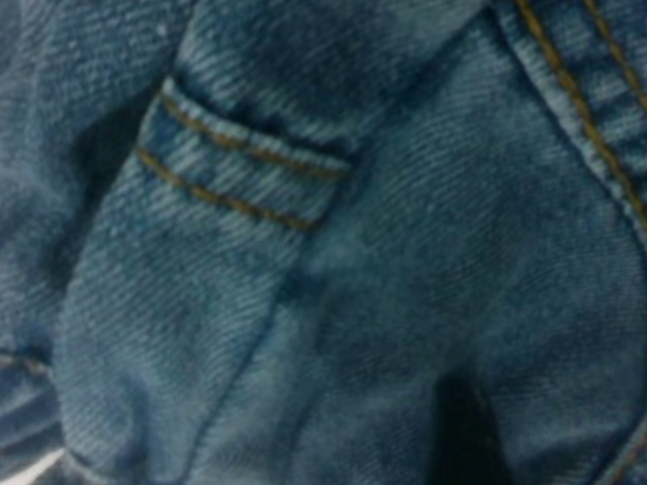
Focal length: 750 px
Operator: What's the distance to point 447,467 from the camera position?
1. 5.6 centimeters
2. 9.6 centimeters
3. 27.8 centimeters
4. 16.3 centimeters
Robot: 2
Operator: What's the distance to point 471,464 from the camera position?
1. 14.7 centimeters
2. 9.6 centimeters
Robot: 2
Operator: What's the distance to point 466,449 from the camera position?
1. 4.9 centimeters
2. 2.5 centimeters
3. 9.9 centimeters
4. 1.2 centimeters
Robot: 3
